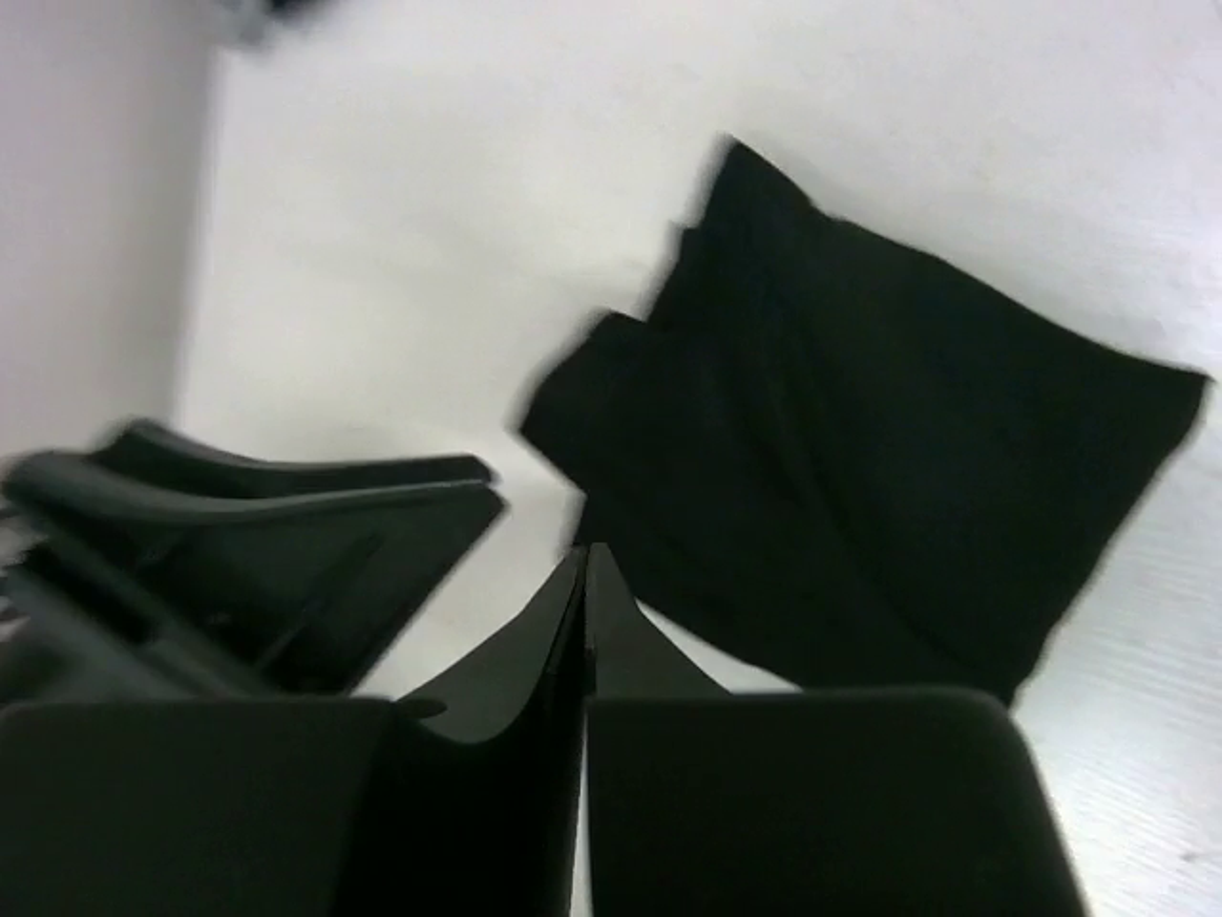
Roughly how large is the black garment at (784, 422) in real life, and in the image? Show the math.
Real size ~ 22.4 cm
Edges: (595, 328), (1089, 574)
Size in pixels = sqrt((1089 - 595)**2 + (574 - 328)**2) = 552 px
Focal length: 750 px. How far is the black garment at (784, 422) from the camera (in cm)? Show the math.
Distance from the camera = focal length * real size / size in pixels = 750 * 22.4 / 552 = 30.4 cm
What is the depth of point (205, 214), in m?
0.56
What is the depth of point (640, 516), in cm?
34.3
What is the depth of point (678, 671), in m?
0.09
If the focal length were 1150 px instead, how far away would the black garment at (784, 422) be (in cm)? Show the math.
Distance from the camera = focal length * real size / size in pixels = 1150 * 22.4 / 552 = 46.7 cm
